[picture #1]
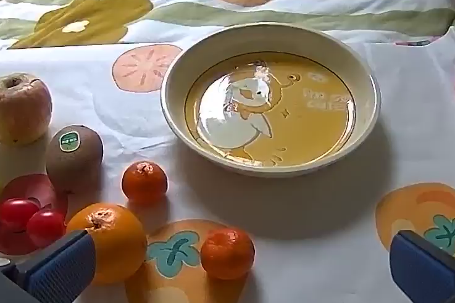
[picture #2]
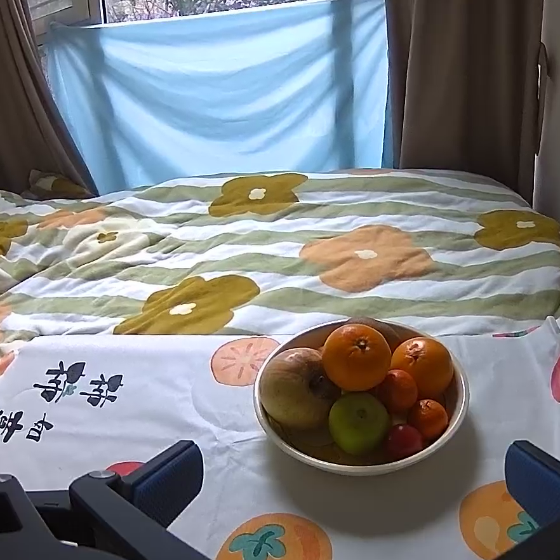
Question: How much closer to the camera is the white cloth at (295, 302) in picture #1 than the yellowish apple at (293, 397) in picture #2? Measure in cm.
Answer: 8.1 centimetres.

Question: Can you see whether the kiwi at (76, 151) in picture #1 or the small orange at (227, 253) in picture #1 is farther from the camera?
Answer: The kiwi.

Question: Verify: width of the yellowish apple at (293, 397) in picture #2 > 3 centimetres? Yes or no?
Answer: Yes.

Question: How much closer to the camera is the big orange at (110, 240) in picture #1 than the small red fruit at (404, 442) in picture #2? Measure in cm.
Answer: 8.7 centimetres.

